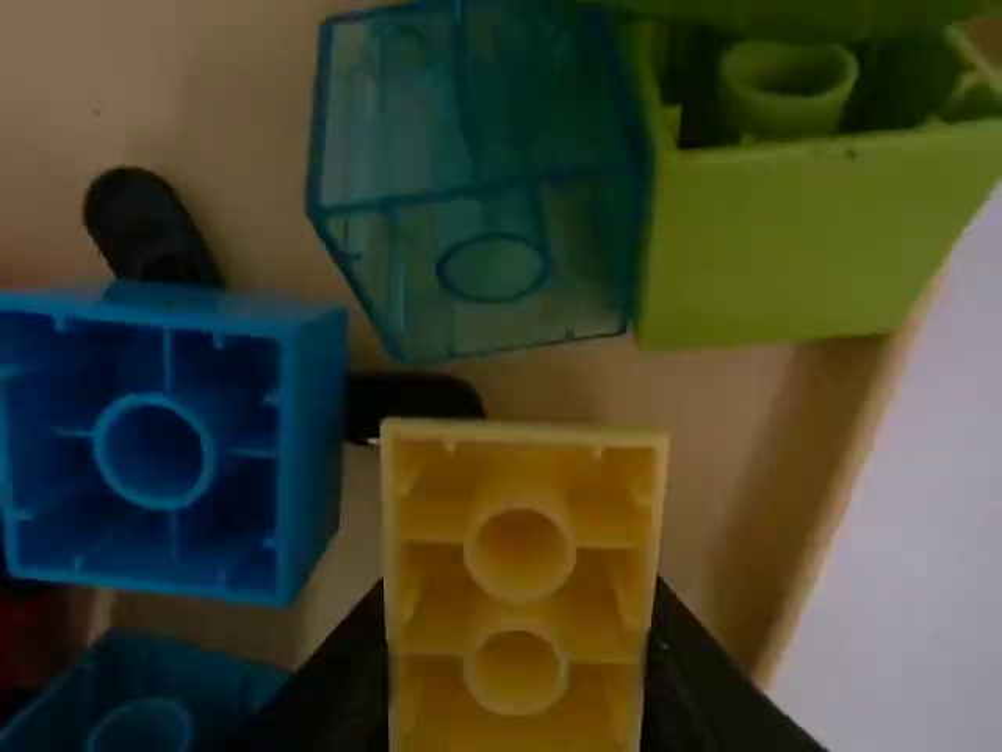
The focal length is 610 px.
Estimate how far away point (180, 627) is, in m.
0.102
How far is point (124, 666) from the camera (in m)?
0.099
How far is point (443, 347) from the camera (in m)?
0.080
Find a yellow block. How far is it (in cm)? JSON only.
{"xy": [520, 602], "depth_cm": 7.0}
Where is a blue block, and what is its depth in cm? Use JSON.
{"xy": [165, 447], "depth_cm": 7.2}
